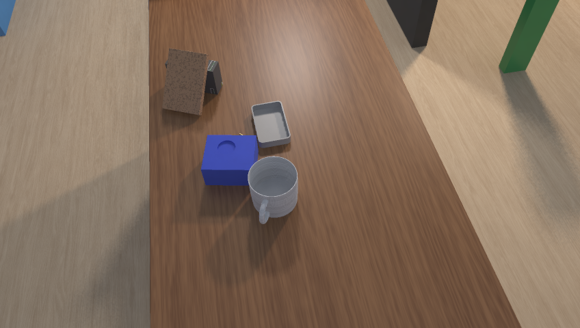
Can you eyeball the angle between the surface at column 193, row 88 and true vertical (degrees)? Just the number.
44
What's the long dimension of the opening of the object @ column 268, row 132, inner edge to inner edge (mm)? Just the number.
107
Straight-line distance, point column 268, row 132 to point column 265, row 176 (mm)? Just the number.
130
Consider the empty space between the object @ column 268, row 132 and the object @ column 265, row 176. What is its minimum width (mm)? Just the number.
85
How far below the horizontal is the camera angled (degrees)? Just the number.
53
